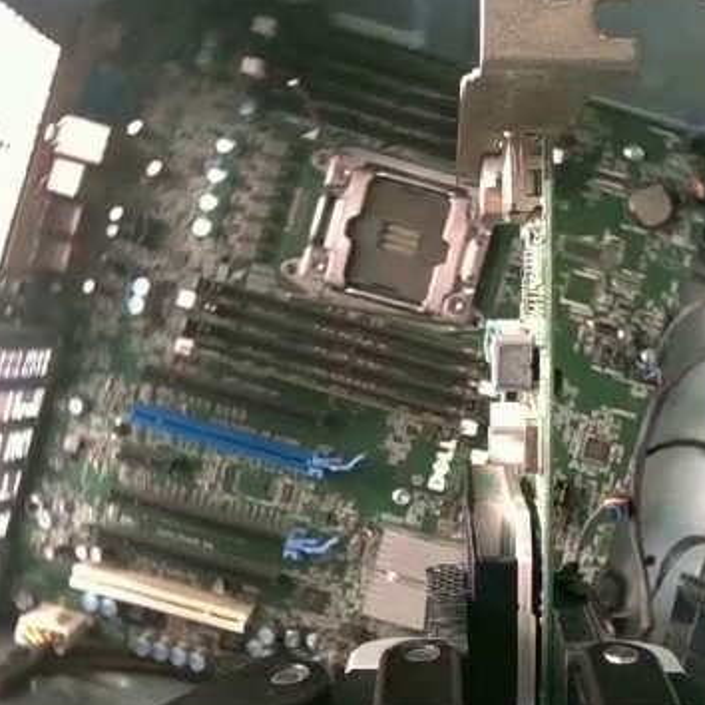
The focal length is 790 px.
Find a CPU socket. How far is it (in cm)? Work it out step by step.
Location: (399, 241)
Edge pixels: (315, 218), (483, 260)
Size in pixels = √((483 − 315)² + (260 − 218)²) = 173 px
Actual size ≈ 8.4 cm
Distance = focal length × actual size ÷ size in pixels = 790 × 8.4 ÷ 173 = 38.4 cm
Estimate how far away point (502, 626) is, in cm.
12.7
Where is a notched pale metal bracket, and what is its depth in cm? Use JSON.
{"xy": [544, 52], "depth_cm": 11.2}
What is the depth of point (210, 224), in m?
0.376
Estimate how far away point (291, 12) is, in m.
0.373
